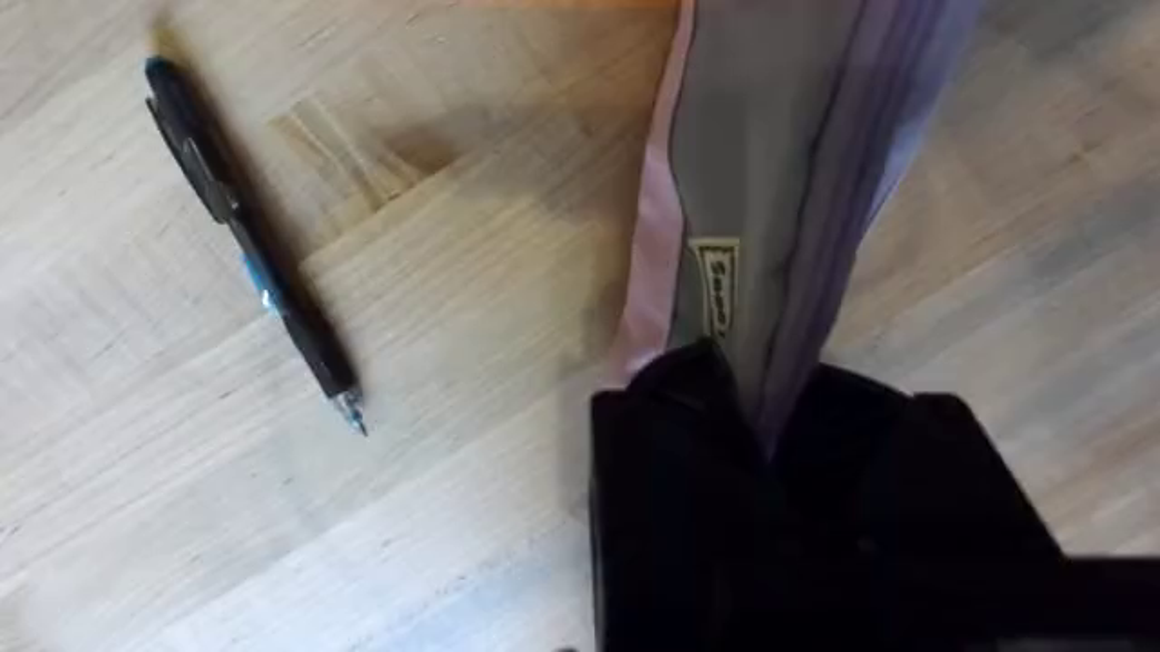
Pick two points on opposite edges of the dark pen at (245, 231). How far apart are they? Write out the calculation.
Real span ≈ 14.6 cm
Edges: (150, 61), (359, 432)
Apparent span = sqrt((359 - 150)^2 + (432 - 61)^2) = 426 px
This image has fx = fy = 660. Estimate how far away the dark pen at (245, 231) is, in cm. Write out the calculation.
Distance = focal length * real span / apparent span = 660 * 14.6 / 426 = 22.6 cm
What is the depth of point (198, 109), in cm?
23.4
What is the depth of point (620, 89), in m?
0.238
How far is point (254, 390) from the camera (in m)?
0.252
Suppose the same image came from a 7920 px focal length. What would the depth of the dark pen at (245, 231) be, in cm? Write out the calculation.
Distance = focal length * real span / apparent span = 7920 * 14.6 / 426 = 271.4 cm
